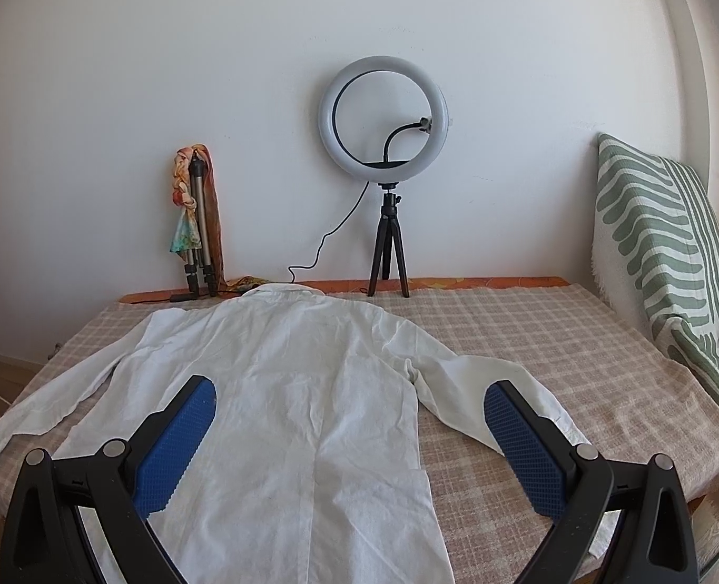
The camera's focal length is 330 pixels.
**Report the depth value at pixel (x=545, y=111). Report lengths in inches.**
Maybe 22.8 in.

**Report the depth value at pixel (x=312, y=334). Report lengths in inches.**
Maybe 20.4 in.

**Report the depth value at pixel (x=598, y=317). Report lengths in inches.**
Maybe 21.1 in.

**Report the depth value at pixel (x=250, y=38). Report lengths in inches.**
Maybe 19.6 in.

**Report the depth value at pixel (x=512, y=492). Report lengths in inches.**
Maybe 9.6 in.

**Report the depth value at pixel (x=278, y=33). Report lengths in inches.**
Maybe 19.7 in.

